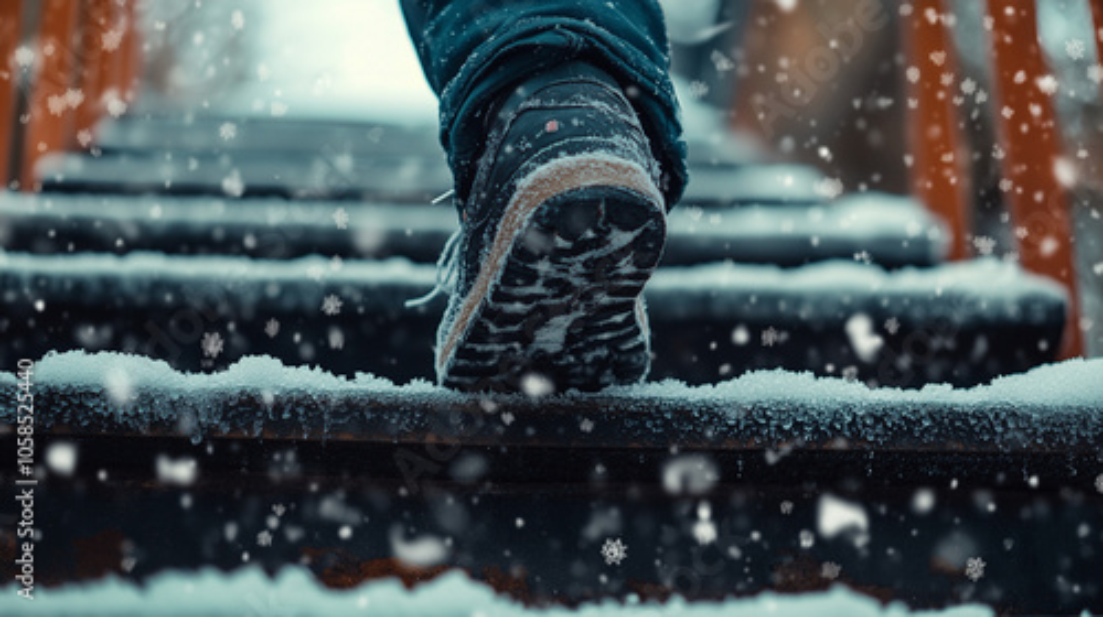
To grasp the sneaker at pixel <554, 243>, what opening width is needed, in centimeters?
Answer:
9.7 cm
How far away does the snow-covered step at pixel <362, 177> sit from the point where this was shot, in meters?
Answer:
1.329 m
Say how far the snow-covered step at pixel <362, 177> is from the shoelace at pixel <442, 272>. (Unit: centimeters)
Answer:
58.7 cm
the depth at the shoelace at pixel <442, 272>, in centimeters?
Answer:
76.9 cm
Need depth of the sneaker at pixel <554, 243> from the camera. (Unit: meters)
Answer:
0.584 m
